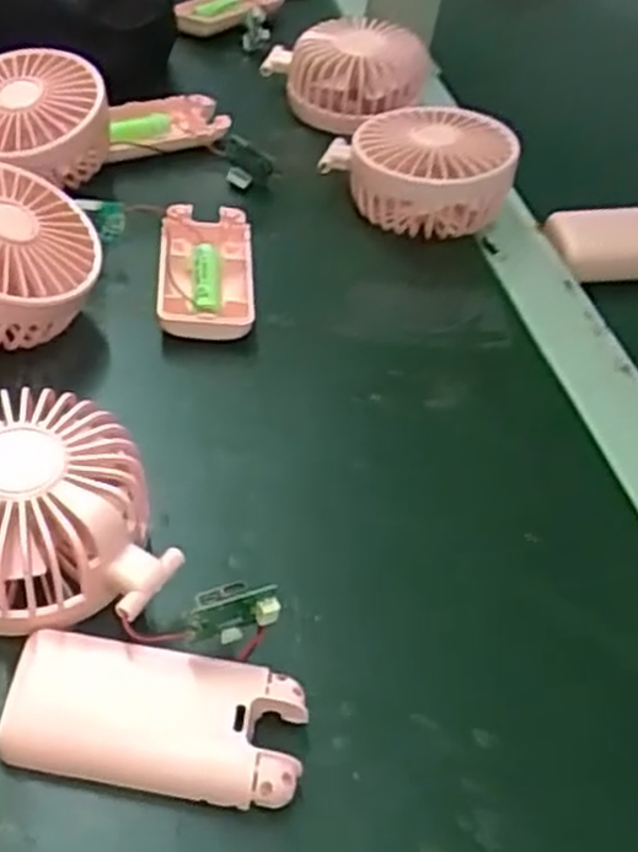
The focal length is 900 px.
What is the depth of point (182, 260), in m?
0.446
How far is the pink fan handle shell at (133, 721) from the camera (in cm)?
29.1
